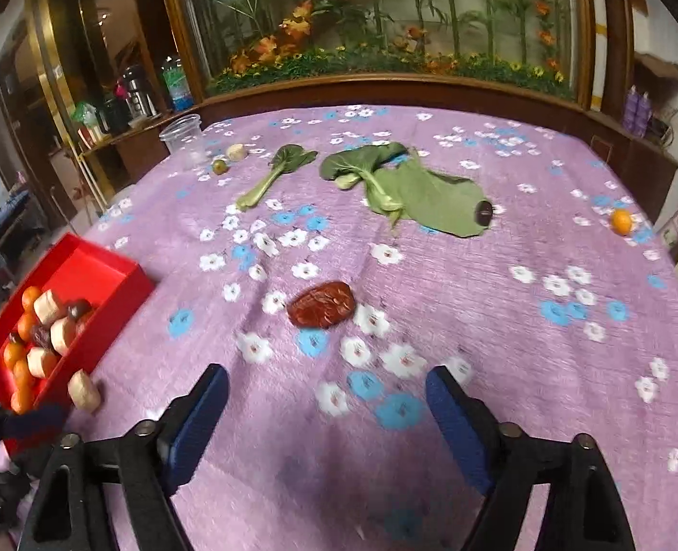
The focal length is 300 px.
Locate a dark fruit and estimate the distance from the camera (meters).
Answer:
(484, 211), 0.246 meters

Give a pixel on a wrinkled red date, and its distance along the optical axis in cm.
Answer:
(322, 304), 18.4 cm

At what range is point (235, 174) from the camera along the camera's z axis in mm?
385

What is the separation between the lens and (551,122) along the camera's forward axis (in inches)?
34.40

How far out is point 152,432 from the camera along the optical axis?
6.2 centimetres

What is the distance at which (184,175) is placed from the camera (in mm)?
429

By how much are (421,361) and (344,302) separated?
0.200ft

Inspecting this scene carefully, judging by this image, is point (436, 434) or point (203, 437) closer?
point (203, 437)

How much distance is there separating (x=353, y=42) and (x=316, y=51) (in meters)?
0.167

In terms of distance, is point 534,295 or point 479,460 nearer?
point 479,460

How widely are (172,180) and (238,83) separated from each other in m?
1.043

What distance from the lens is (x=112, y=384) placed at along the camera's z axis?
17.3 centimetres

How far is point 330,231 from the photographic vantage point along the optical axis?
26.3cm

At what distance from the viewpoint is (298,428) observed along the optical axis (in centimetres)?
14.8

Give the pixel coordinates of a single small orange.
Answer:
(621, 221)

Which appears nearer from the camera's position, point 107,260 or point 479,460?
point 479,460

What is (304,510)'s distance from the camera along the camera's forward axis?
115 millimetres

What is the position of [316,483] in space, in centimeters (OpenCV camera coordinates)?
(-1.1, 10.8, 12.5)

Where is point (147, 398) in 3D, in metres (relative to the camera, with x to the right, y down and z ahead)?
(-0.137, 0.087, 0.164)

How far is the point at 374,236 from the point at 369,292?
60mm

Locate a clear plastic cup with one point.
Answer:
(185, 142)

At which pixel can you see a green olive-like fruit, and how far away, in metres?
(219,166), 0.386 metres
